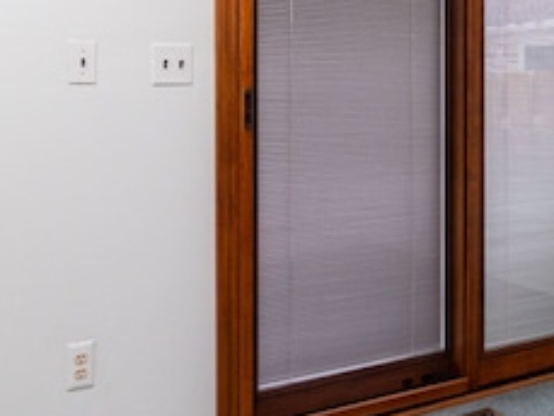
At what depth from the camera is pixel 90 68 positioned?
2.06 metres

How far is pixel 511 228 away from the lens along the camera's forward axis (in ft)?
9.75

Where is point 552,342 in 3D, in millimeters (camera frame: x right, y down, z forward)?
(1105, 524, 3075)

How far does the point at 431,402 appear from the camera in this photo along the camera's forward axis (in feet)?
9.03

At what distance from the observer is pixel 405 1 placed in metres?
2.61

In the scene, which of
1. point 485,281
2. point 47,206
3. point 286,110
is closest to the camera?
point 47,206

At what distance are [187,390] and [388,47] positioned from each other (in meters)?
1.30

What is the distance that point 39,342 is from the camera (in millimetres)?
2107

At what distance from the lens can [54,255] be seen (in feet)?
6.85

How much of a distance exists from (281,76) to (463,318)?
1119 mm

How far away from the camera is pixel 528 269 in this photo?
3.04 m

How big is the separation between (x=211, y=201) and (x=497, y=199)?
1219mm

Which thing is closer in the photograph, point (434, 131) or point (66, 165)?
point (66, 165)

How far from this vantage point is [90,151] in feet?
6.87

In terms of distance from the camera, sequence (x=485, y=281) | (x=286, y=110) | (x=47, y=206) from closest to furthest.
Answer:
(x=47, y=206)
(x=286, y=110)
(x=485, y=281)

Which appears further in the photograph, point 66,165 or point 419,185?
point 419,185

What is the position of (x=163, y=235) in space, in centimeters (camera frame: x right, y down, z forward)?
(-33, 7, 223)

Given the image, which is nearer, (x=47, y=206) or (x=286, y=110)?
(x=47, y=206)

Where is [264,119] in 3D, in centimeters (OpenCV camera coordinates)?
(-4, -29, 241)

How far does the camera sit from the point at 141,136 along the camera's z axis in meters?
2.16

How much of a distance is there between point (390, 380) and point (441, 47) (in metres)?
1.20

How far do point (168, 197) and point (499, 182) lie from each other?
1.36m

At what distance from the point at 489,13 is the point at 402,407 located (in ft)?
4.79
